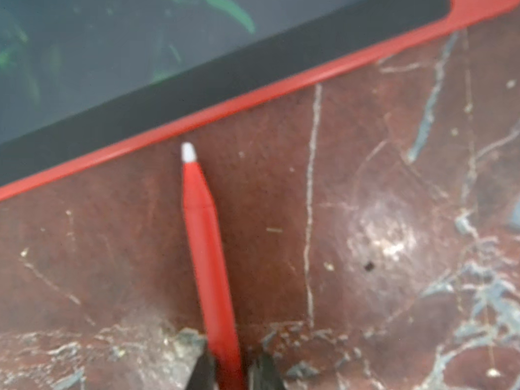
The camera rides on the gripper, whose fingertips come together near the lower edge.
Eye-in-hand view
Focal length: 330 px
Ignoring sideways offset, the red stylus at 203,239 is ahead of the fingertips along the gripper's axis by 7mm.
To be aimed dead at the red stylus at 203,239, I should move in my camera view up.
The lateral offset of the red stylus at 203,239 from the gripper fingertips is 8mm left.
